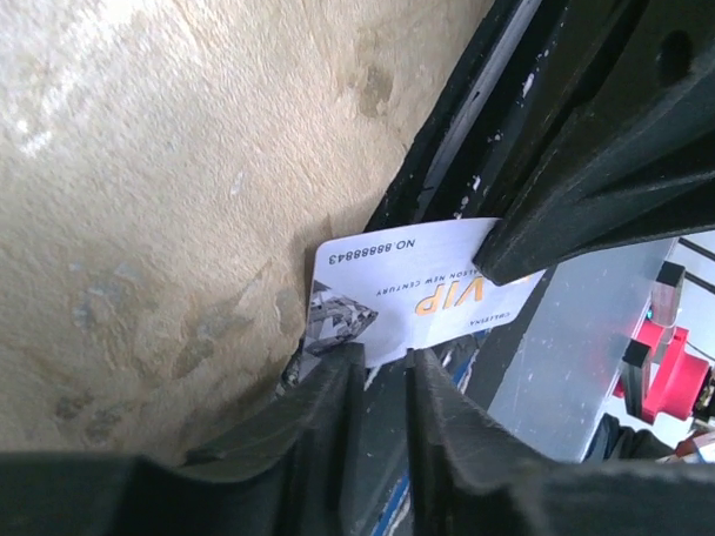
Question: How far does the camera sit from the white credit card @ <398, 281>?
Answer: 14.7 centimetres

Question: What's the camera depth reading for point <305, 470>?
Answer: 6.3 centimetres

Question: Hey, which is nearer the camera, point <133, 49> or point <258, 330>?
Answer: point <133, 49>

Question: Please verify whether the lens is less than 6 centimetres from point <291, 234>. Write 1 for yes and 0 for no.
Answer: 0

